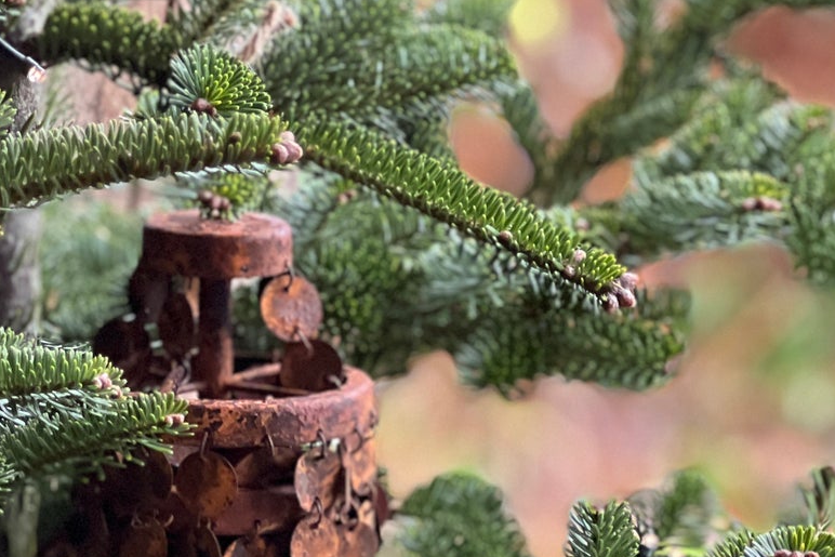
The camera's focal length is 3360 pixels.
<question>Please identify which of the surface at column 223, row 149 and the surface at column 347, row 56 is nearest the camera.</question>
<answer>the surface at column 223, row 149</answer>
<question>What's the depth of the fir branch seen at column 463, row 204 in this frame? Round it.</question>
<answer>87 centimeters</answer>
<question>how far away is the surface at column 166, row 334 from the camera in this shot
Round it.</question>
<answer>92 centimeters</answer>
